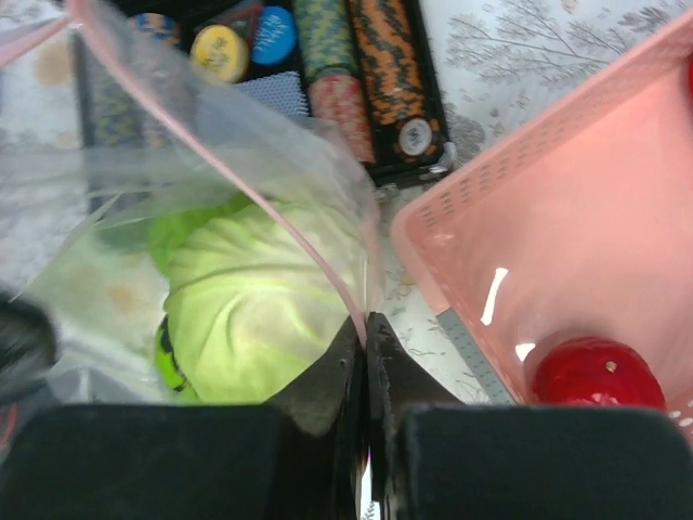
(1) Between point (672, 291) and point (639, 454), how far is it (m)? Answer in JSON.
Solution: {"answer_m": 0.353}
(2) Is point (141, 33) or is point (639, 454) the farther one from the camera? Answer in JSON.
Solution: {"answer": "point (141, 33)"}
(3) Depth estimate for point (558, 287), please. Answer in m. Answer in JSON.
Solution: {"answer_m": 0.333}
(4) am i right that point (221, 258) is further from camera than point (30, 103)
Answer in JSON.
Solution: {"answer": false}
